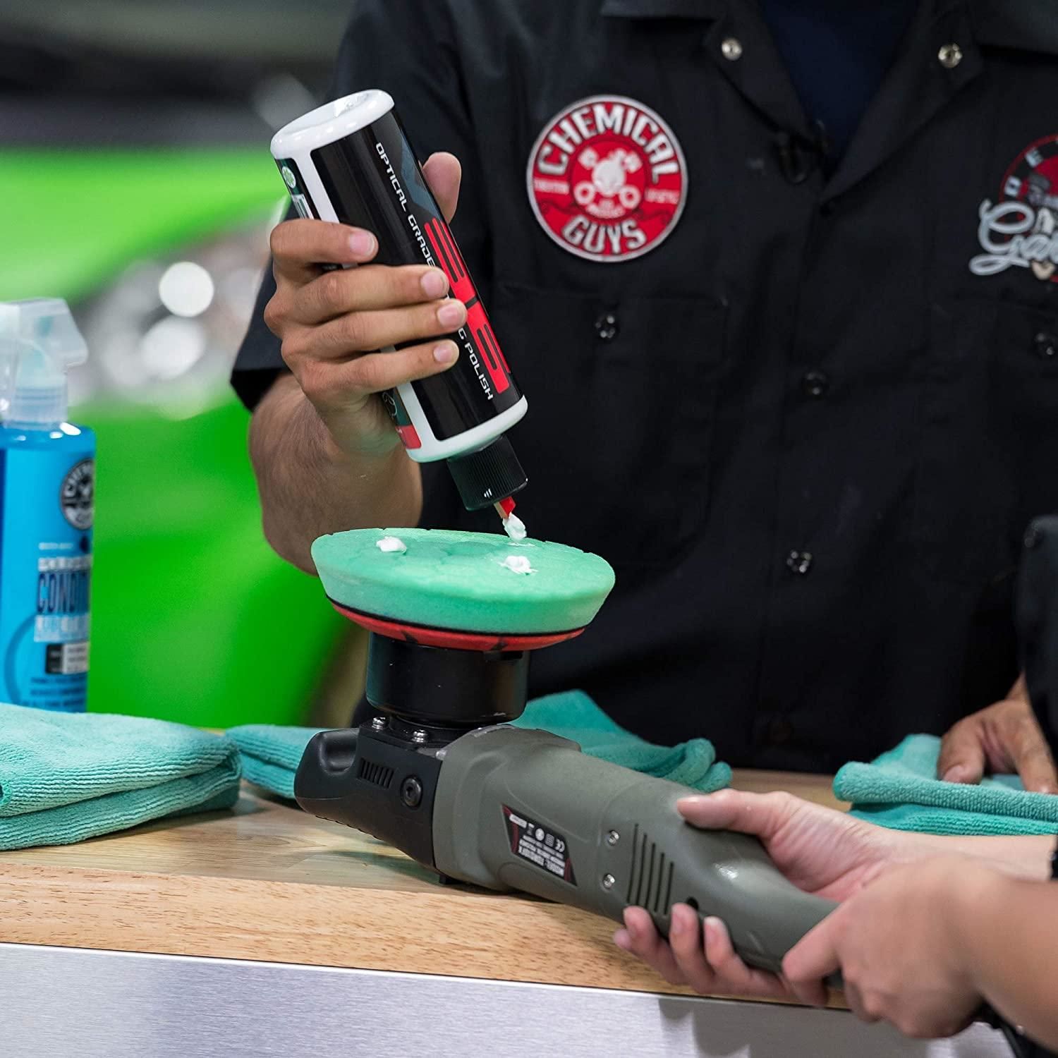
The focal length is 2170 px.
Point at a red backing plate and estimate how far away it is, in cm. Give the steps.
Pixel: (451, 635)
Edges: (332, 605), (575, 637)
Span in pixels = √((575 - 332)² + (637 - 605)²) = 245 px
True span ≈ 12.1 cm
Distance = focal length · true span / span in pixels = 2170 · 12.1 / 245 = 107.2 cm
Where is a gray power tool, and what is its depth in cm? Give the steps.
Pixel: (535, 805)
Edges: (324, 733), (810, 928)
Span in pixels = √((810 - 324)² + (928 - 733)²) = 524 px
True span ≈ 25.9 cm
Distance = focal length · true span / span in pixels = 2170 · 25.9 / 524 = 107.3 cm
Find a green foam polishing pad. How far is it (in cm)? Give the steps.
Pixel: (463, 580)
Edges: (317, 565), (609, 592)
Span in pixels = √((609 - 317)² + (592 - 565)²) = 293 px
True span ≈ 14.5 cm
Distance = focal length · true span / span in pixels = 2170 · 14.5 / 293 = 107.4 cm
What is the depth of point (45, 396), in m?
1.342
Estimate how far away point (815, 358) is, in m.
1.552
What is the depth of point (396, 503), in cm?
143.0
